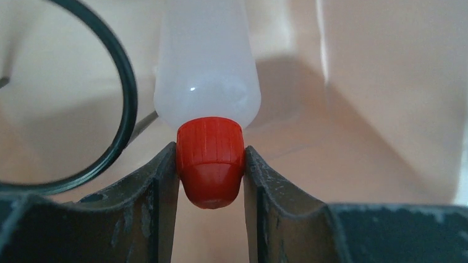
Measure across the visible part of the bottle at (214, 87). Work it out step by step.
Real size ≈ 5.2 cm
Endpoints: (155, 87), (259, 87)
Size in pixels = 259 - 155 = 104 px
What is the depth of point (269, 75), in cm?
24.4
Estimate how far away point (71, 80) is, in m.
0.207
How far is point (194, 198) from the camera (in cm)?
11.6
